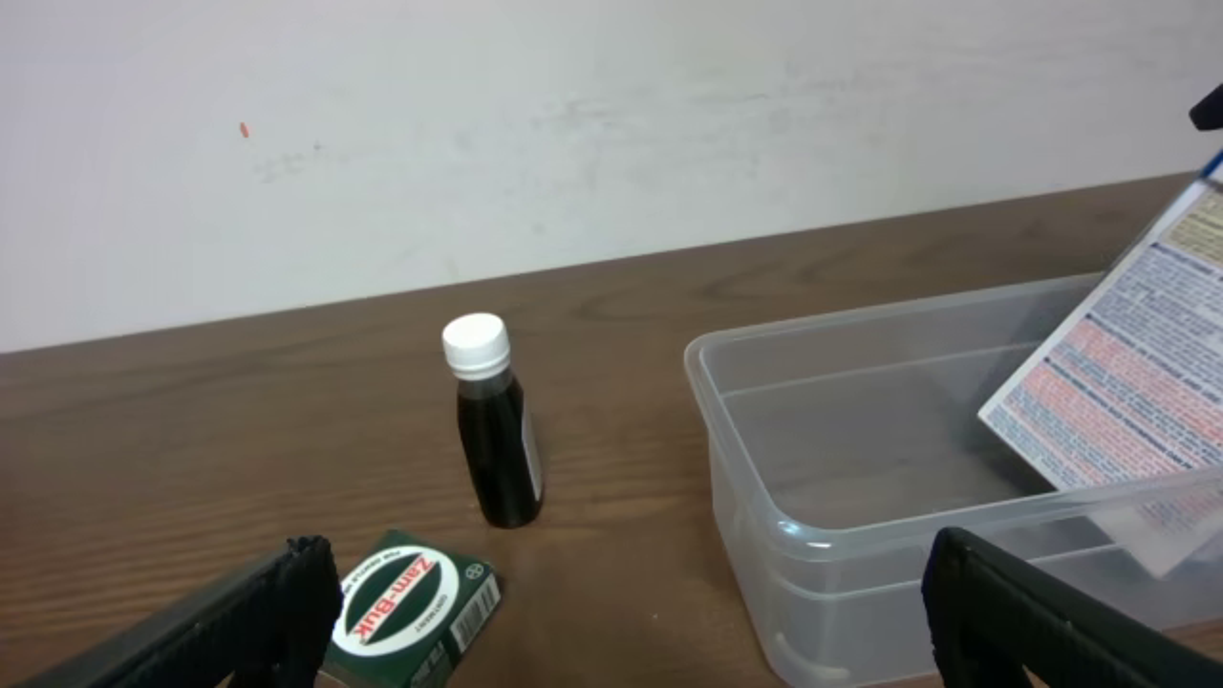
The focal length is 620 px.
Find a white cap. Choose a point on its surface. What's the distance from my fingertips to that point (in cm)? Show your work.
Where the fingertips would meet: pixel (609, 565), depth ≈ 9.5 cm
White cap: pixel (472, 335), depth ≈ 29.8 cm
Ahead = object depth − fingertip depth = 29.8 − 9.5 = 20.3 cm
Right of the fingertips ≈ -6.8 cm
Down from the fingertips ≈ -3.9 cm
Straight-line distance = √(ahead² + right² + down²) = √(20.3² + (-6.8)² + (-3.9)²) = 21.8 cm
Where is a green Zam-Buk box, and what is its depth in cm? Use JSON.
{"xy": [423, 595], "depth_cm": 27.9}
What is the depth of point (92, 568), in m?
0.342
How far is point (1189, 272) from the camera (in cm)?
27.2
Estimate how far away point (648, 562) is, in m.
0.317
